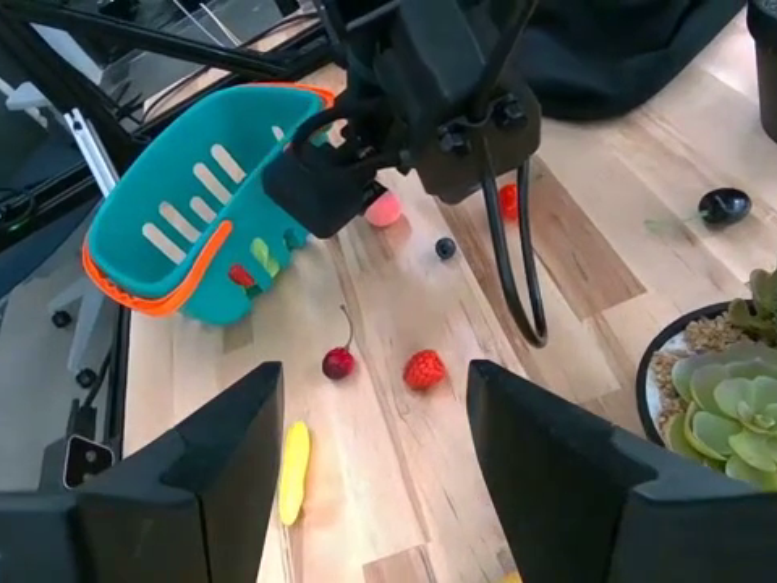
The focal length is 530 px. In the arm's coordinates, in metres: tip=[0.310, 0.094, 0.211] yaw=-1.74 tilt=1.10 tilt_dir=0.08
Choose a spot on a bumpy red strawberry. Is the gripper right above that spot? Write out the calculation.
Bumpy red strawberry: at (423, 371)
Spot straight below the gripper: (546, 579)
Error right in the picture ≈ -0.044 m
Error up in the picture ≈ 0.120 m
Picture right, in the arm's axes = (cos(yaw), sin(yaw)) = (cos(-1.74), sin(-1.74)) = (-0.168, -0.986)
Picture up, in the arm's axes = (-sin(yaw), cos(yaw)) = (0.986, -0.168)
Move = error right · picture right + error up · picture up = -0.044 · (-0.168, -0.986) + 0.120 · (0.986, -0.168) = (0.126, 0.023) m
Target = tip + move = (0.310, 0.094) + (0.126, 0.023) = (0.436, 0.117) m
Distance to move = √(0.126² + 0.023²) = 0.128 m
Lined up (within 0.02 m)? 0.128 ≥ 0.02, so no
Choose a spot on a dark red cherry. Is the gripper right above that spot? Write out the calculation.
Dark red cherry: at (339, 365)
Spot straight below the gripper: (546, 579)
Error right in the picture ≈ -0.104 m
Error up in the picture ≈ 0.141 m
Picture right, in the arm's axes = (cos(yaw), sin(yaw)) = (cos(-1.74), sin(-1.74)) = (-0.168, -0.986)
Picture up, in the arm's axes = (-sin(yaw), cos(yaw)) = (0.986, -0.168)
Move = error right · picture right + error up · picture up = -0.104 · (-0.168, -0.986) + 0.141 · (0.986, -0.168) = (0.156, 0.079) m
Target = tip + move = (0.310, 0.094) + (0.156, 0.079) = (0.466, 0.173) m
Distance to move = √(0.156² + 0.079²) = 0.175 m
Lined up (within 0.02 m)? 0.175 ≥ 0.02, so no
